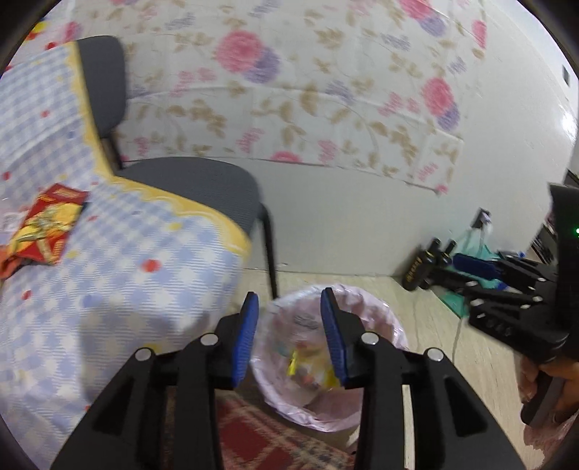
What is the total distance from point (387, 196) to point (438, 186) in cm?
18.6

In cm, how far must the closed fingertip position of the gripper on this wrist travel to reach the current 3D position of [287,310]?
27.3

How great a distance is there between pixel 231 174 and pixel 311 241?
1.431 ft

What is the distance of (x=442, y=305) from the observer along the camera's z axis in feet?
2.448

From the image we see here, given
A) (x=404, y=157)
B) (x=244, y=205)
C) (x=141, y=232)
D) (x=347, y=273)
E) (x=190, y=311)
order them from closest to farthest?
1. (x=190, y=311)
2. (x=141, y=232)
3. (x=244, y=205)
4. (x=404, y=157)
5. (x=347, y=273)

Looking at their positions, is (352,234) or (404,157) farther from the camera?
(352,234)

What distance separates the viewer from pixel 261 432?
0.153 m

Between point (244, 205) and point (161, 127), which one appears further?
point (161, 127)

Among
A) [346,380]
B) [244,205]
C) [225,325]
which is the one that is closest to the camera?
[346,380]

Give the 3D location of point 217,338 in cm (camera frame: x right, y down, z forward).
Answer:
(-2.7, 3.5, 7.6)

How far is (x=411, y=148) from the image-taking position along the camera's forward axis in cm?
49.8

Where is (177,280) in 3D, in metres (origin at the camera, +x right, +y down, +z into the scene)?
(-0.094, 0.031, 0.170)

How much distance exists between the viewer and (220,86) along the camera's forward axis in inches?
15.68

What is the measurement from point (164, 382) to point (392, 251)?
80.6cm

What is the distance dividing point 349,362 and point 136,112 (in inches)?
26.23

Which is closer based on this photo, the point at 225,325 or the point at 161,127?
the point at 225,325

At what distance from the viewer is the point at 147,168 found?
1.068 ft

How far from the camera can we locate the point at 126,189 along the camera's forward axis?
0.898 feet

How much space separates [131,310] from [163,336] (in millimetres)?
33

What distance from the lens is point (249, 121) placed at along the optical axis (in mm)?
462

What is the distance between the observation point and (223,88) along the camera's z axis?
40.3 cm

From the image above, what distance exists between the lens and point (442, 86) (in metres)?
0.364

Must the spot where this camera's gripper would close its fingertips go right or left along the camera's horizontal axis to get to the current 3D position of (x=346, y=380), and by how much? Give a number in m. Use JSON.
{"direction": "right", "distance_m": 0.019}

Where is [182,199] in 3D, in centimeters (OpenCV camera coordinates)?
(-13.1, -5.6, 25.0)

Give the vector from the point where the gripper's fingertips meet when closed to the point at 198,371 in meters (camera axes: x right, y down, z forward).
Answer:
(-0.028, 0.006, -0.072)

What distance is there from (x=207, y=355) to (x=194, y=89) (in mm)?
553

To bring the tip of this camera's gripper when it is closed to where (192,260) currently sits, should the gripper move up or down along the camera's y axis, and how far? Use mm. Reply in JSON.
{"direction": "up", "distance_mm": 20}
